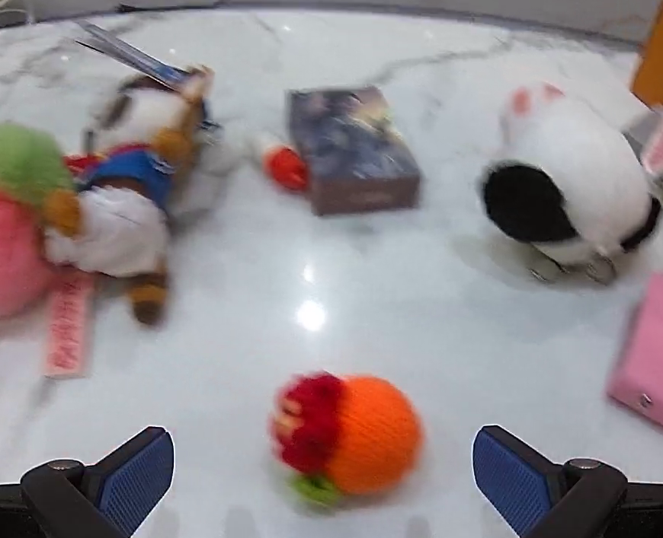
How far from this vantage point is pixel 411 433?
19.2cm

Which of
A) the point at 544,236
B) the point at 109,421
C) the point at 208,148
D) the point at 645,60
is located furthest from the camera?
the point at 645,60

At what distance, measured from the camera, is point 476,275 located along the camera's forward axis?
0.284 meters

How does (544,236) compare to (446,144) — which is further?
(446,144)

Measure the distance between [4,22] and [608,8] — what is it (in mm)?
1703

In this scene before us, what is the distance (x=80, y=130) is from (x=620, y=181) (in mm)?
321

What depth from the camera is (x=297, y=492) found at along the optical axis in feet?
0.672

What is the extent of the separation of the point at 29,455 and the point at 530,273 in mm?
257

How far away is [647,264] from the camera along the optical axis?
0.993 ft

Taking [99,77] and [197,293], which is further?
[99,77]

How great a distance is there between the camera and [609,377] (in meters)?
0.249

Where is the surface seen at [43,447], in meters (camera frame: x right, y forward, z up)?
(-0.119, 0.205, -0.072)

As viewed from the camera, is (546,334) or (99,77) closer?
(546,334)

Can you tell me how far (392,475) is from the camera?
0.619ft

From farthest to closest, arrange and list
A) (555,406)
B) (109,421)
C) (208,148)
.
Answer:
(208,148) > (555,406) > (109,421)

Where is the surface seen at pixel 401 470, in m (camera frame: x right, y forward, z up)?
(0.025, 0.191, -0.071)

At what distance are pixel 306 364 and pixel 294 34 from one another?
30.5 centimetres

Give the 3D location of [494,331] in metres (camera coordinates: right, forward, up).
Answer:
(0.078, 0.262, -0.029)

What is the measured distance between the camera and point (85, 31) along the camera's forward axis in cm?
43.4

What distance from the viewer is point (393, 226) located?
0.990ft

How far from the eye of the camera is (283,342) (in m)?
0.249

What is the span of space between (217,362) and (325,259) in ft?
0.255

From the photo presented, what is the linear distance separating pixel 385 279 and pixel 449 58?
0.813 ft
